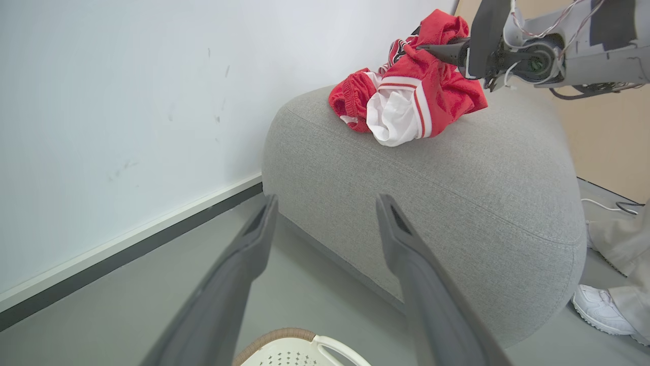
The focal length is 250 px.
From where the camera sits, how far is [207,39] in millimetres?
420

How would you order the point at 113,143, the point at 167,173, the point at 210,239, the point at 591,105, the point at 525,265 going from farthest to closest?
the point at 591,105
the point at 210,239
the point at 167,173
the point at 113,143
the point at 525,265

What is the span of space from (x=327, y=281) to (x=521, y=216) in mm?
390

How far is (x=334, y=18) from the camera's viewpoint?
24.47 inches

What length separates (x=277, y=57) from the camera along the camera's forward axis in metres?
0.556

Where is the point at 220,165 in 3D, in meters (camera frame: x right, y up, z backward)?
(-0.256, 0.067, -0.585)

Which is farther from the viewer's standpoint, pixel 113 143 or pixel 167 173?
pixel 167 173

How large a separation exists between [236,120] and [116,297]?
0.424m

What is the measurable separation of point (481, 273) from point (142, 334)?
54.8 centimetres

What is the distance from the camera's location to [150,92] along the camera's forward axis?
39.2 centimetres

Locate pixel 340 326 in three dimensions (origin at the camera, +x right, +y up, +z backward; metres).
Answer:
(0.026, -0.265, -0.489)

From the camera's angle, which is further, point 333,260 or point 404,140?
point 333,260

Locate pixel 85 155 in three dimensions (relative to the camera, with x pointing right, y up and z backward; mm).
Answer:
(-374, 60, -361)

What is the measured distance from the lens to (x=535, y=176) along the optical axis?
35.5 cm

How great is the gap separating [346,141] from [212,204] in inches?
15.48

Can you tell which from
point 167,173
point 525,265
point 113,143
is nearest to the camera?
point 525,265

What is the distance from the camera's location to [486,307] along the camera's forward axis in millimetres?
338

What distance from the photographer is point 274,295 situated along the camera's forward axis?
0.510 m

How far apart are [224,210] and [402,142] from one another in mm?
499

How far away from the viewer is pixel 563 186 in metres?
0.359

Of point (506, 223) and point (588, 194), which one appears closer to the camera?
point (506, 223)

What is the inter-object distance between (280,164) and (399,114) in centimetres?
24.0

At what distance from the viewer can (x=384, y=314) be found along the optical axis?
525 mm
